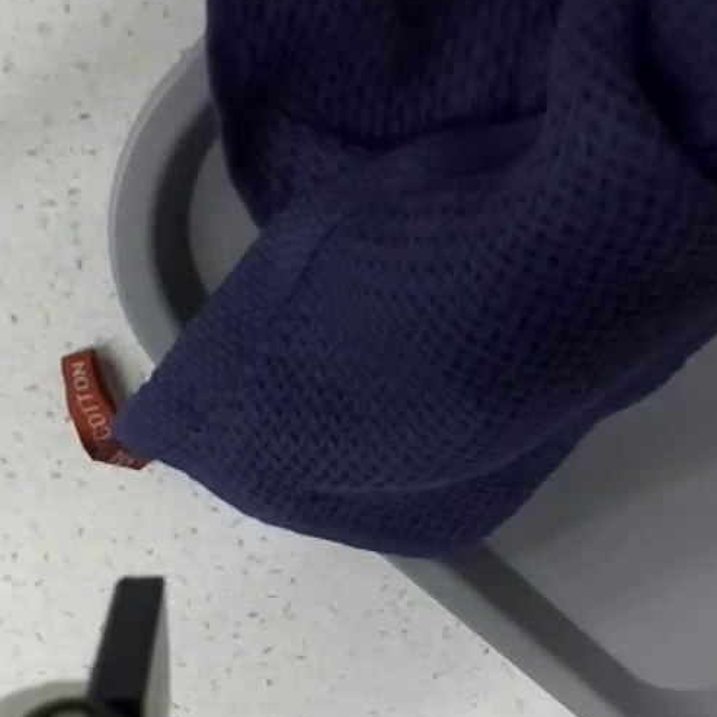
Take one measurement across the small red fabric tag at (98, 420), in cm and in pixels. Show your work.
Real size ≈ 3.6 cm
Endpoints: (68, 355), (120, 466)
Apparent size = √((120 − 68)² + (466 − 355)²) = 123 px
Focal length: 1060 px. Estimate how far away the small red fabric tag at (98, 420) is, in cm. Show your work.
Distance = focal length × real size ÷ apparent size = 1060 × 3.6 ÷ 123 = 31.0 cm
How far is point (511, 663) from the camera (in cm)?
36.6
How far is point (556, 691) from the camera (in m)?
0.352
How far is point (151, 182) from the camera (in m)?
0.254
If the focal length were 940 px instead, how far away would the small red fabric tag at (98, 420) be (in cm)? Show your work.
Distance = focal length × real size ÷ apparent size = 940 × 3.6 ÷ 123 = 27.5 cm
